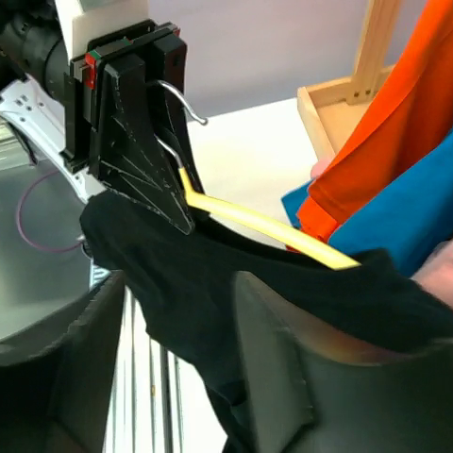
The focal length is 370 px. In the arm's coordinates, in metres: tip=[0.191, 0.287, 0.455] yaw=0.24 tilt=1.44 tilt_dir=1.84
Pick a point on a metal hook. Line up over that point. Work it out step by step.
Metal hook: pixel (162, 84)
Spot straight below the gripper: (250, 410)
Gap right in the image ≈ -0.012 m
Gap up in the image ≈ 0.133 m
Image right, in the arm's axes = (cos(yaw), sin(yaw)) = (cos(0.24), sin(0.24)) = (0.971, 0.238)
Image up, in the arm's axes = (-sin(yaw), cos(yaw)) = (-0.238, 0.971)
Move = gap right · image right + gap up · image up = -0.012 · (0.971, 0.238) + 0.133 · (-0.238, 0.971) = (-0.043, 0.126) m
Target = tip + move = (0.191, 0.287) + (-0.043, 0.126) = (0.148, 0.413) m
Distance to move = √((-0.043)² + 0.126²) = 0.133 m
Lined up to begin with (within 0.02 m)? 0.133 ≥ 0.02, so no
